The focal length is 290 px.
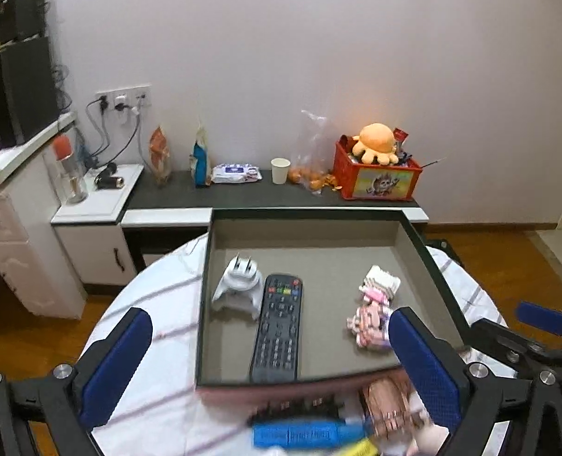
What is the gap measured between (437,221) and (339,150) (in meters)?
0.902

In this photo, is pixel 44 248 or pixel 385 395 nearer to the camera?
pixel 385 395

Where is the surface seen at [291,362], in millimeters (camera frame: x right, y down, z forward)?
(12, 129, 254)

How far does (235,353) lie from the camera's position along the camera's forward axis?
274 millimetres

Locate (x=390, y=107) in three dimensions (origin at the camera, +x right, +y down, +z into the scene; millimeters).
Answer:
(482, -522, 1103)

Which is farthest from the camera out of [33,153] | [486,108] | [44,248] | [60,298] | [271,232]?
[486,108]

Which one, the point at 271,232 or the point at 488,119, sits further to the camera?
the point at 488,119

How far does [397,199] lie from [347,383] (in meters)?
1.041

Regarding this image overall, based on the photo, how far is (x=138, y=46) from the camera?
2.679ft

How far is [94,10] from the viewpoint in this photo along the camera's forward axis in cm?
66.9

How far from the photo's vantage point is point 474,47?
3.013 feet

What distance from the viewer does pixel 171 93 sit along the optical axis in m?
0.964

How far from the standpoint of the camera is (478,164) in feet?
4.426

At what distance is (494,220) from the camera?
1.674 meters

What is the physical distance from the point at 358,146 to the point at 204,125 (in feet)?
2.024

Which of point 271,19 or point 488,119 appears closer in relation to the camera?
point 271,19

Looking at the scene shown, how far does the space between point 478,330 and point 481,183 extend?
176.0cm

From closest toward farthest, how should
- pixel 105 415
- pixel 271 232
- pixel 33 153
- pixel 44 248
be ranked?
pixel 105 415, pixel 271 232, pixel 33 153, pixel 44 248

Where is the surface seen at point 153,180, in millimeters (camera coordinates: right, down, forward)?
(-519, -195, 1083)

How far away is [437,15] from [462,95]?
42.0 cm

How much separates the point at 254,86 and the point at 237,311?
3.055 feet

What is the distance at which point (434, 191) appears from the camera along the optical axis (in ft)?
4.695

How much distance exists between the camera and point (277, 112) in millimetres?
1069
